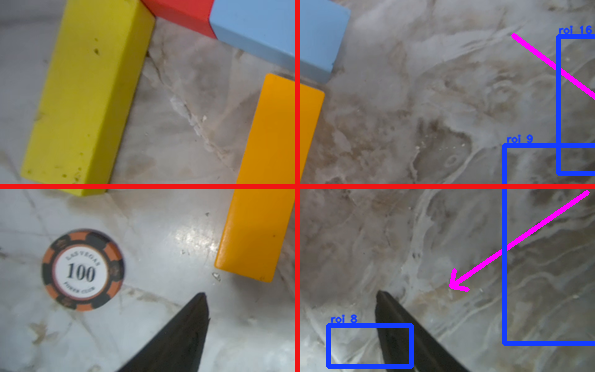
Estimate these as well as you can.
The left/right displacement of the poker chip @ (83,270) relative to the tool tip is 11.1 cm to the left.
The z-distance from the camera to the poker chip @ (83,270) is 11.0 cm.
